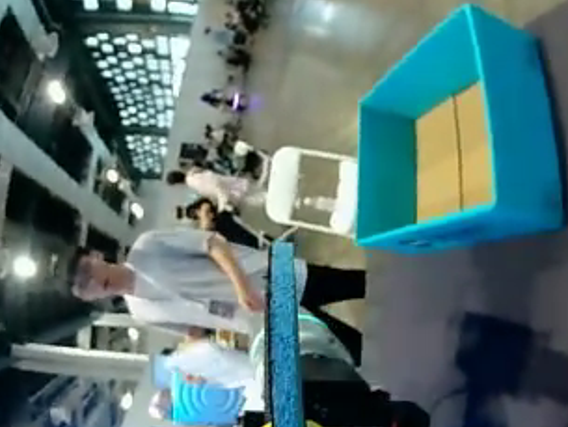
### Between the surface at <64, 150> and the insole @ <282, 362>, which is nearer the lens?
the insole @ <282, 362>

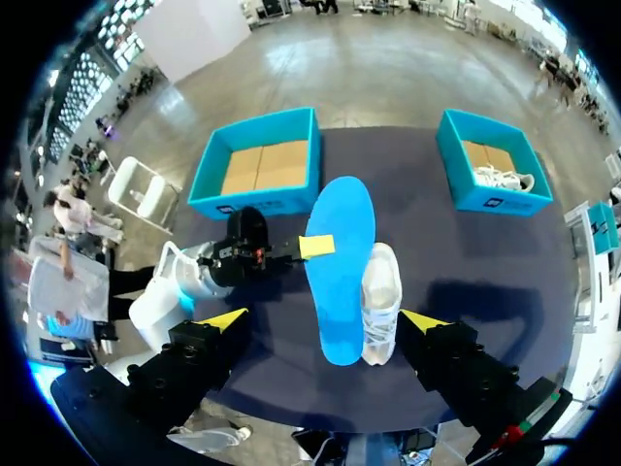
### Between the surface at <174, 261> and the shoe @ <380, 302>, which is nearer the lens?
the surface at <174, 261>

